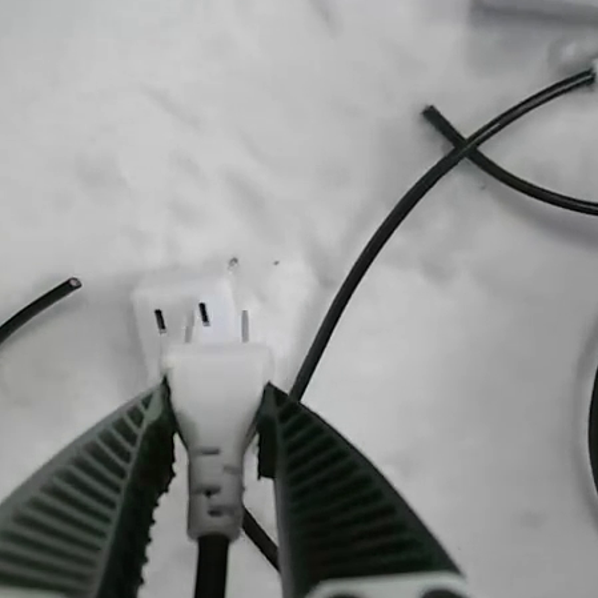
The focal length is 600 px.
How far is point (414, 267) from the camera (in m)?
0.188
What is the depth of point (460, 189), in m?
0.181
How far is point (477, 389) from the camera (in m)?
0.199
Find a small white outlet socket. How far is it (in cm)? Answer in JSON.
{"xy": [177, 304], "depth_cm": 19.0}
